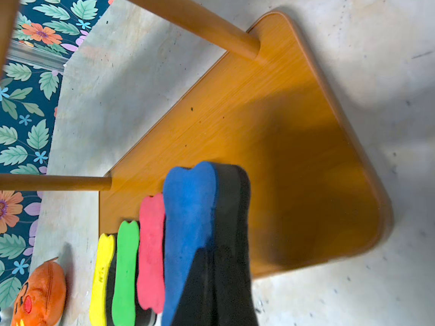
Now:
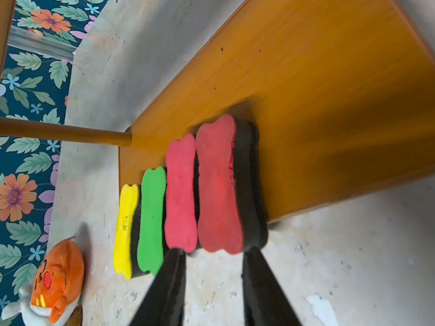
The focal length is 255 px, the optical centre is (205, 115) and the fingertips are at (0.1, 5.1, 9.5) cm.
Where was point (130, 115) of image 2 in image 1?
[112, 150]
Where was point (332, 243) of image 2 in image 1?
[288, 305]
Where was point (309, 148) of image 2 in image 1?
[262, 218]
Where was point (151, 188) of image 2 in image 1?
[126, 241]
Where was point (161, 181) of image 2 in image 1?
[134, 236]
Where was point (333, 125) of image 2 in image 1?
[283, 198]
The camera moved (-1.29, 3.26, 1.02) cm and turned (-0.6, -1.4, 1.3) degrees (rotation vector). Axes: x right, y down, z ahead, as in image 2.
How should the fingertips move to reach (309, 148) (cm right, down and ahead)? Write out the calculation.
In image 1: (262, 218)
Lens distortion: small, but non-square pixels can throw off triangulation
Estimated depth ≈ 13.2 cm
Right of the camera = (x - centre x) × depth / focal length = (309 - 205) × 13.2 / 255 = 5.4 cm
Down from the camera = (y - centre y) × depth / focal length = (148 - 115) × 13.2 / 255 = 1.7 cm
Offset = (right, down, depth) - fingertips = (5.4, 1.7, 13.2) - (0.1, 5.1, 9.5) = (5.3, -3.4, 3.7) cm
If I closed now, would that point be between the fingertips? no
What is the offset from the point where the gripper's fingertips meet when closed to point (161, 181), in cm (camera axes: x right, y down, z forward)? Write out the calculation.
In image 1: (134, 236)
Lens distortion: small, but non-square pixels can throw off triangulation
Estimated depth ≈ 20.1 cm
Right of the camera ≈ -3.5 cm
Down from the camera ≈ 4.9 cm
Offset = (right, down, depth) - fingertips = (-3.5, 4.9, 20.1) - (0.1, 5.1, 9.5) = (-3.6, -0.2, 10.6) cm
If I closed now, would that point be between the fingertips? no
